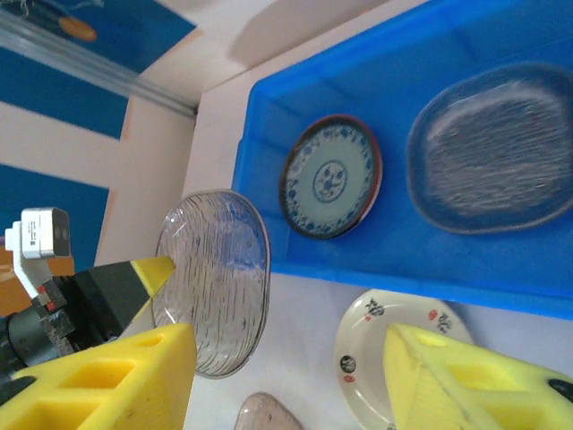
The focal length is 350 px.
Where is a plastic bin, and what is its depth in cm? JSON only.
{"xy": [379, 76], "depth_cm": 38.5}
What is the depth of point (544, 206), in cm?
26.2
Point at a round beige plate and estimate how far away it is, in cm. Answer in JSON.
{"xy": [361, 335], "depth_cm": 37.7}
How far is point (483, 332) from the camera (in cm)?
29.7
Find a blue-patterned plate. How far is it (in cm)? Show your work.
Pixel: (331, 178)
Edges: (303, 234), (359, 121)
Span in the image = sqrt((359 - 303)**2 + (234 - 121)**2) = 126 px
True span ~ 14.6 cm
Distance = focal length * true span / span in the image = 350 * 14.6 / 126 = 40.6 cm
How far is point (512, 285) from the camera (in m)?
0.285
